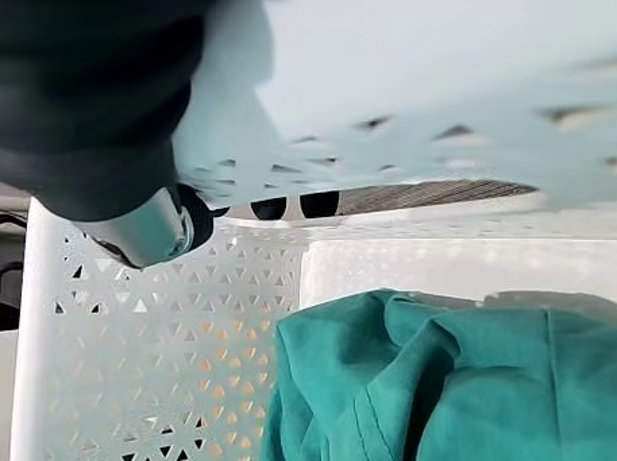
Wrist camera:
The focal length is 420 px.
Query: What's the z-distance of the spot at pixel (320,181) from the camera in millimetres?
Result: 88 mm
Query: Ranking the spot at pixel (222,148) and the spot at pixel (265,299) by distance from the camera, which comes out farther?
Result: the spot at pixel (265,299)
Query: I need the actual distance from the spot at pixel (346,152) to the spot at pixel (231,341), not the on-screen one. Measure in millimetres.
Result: 178 mm
